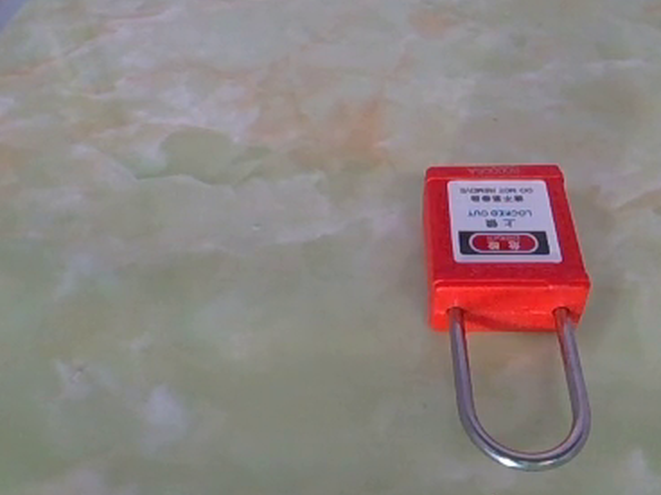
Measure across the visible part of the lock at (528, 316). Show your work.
True size ≈ 3.8 cm
Edges: (430, 320), (581, 314)
Size in pixels = √((581 − 430)² + (320 − 314)²) = 151 px
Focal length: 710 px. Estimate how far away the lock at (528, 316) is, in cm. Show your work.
Distance = focal length × true size / size in pixels = 710 × 3.8 / 151 = 17.9 cm
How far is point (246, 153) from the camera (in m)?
0.246
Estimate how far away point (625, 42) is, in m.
0.271
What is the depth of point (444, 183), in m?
0.200
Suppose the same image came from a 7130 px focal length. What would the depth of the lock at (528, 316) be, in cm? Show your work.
Distance = focal length × true size / size in pixels = 7130 × 3.8 / 151 = 179.4 cm
